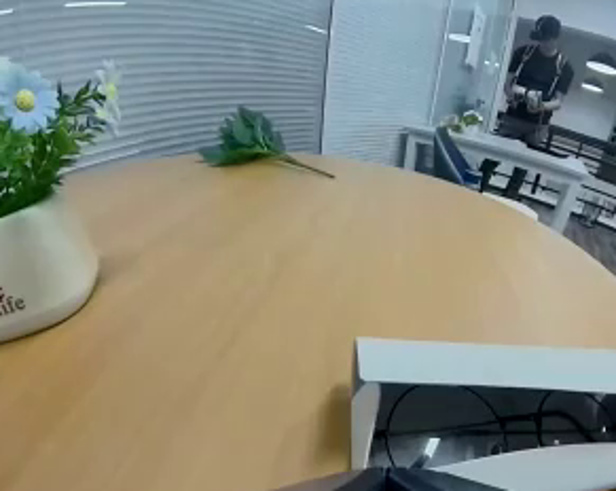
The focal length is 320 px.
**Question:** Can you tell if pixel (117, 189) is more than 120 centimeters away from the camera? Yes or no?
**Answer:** No.

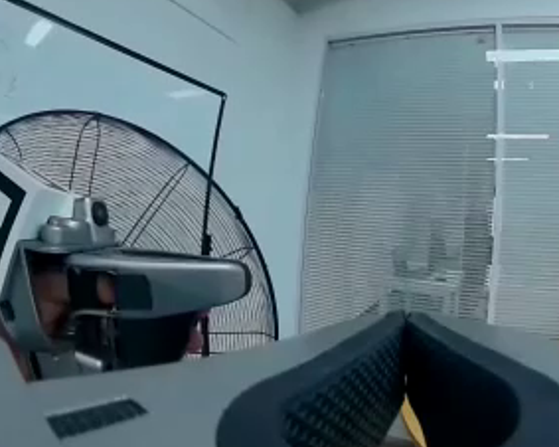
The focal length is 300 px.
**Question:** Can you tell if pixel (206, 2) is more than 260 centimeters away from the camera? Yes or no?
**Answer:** No.

